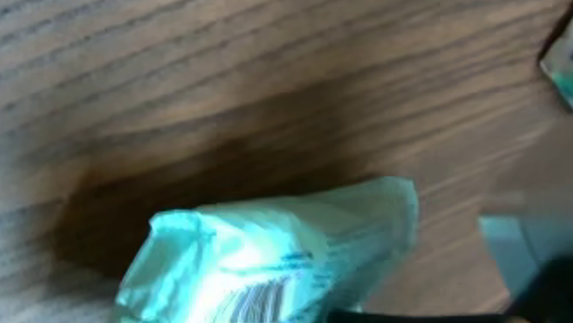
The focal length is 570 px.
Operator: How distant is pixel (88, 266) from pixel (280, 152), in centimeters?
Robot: 6.8
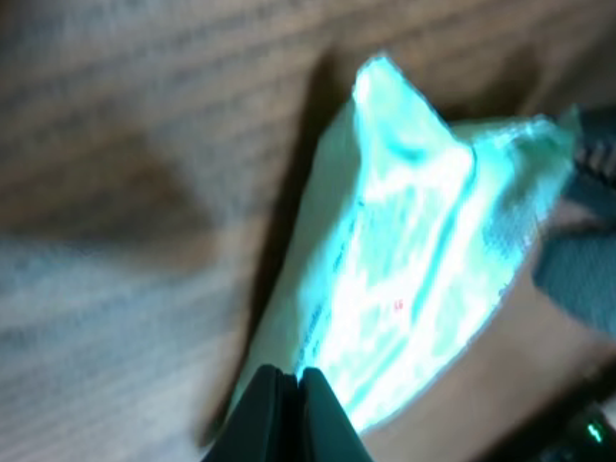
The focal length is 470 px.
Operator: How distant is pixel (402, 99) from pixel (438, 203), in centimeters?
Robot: 2.4
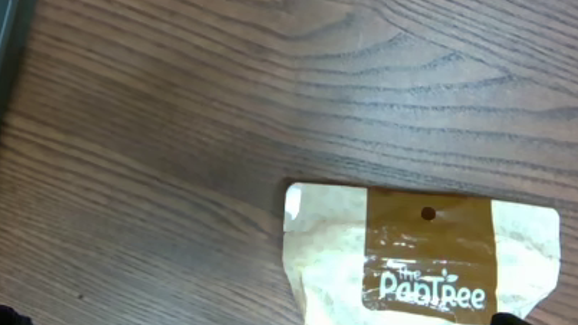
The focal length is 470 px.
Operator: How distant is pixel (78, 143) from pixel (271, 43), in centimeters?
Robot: 12.8
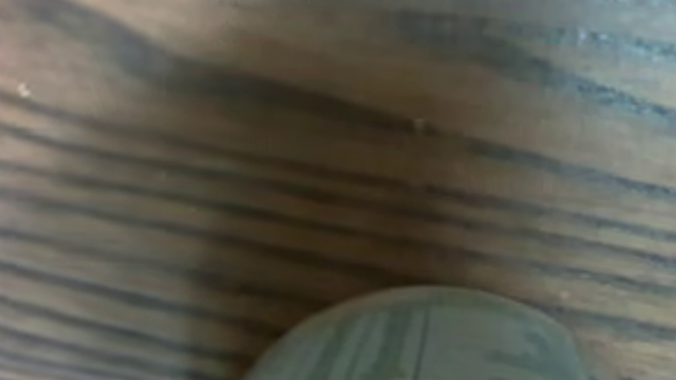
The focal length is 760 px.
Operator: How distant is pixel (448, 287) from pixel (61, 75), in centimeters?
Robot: 6.5
